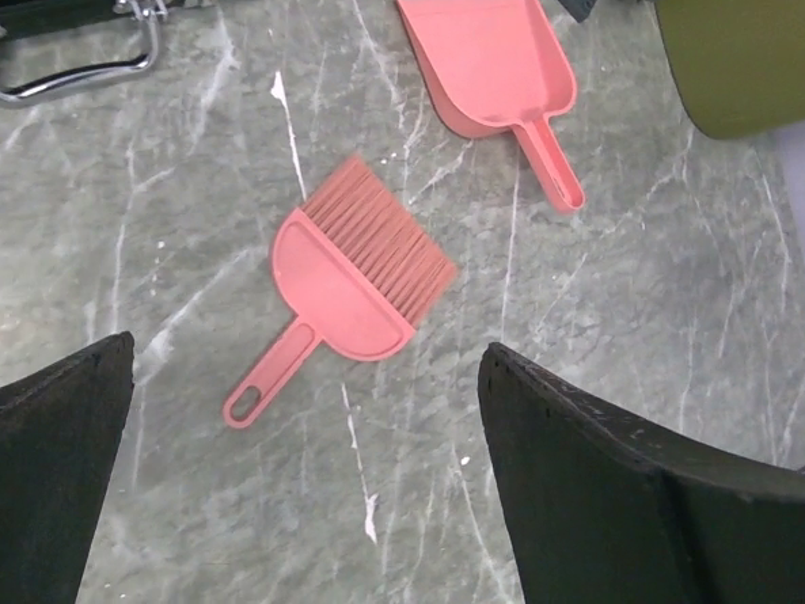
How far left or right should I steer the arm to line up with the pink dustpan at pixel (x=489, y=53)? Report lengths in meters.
right 0.136 m

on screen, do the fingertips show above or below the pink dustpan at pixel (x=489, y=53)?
below

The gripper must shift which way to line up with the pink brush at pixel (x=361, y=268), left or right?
right

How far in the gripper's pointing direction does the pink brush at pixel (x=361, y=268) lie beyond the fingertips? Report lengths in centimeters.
18.3 cm

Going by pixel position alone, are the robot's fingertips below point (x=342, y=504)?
no

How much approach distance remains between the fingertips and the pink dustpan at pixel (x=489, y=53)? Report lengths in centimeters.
37.6 cm

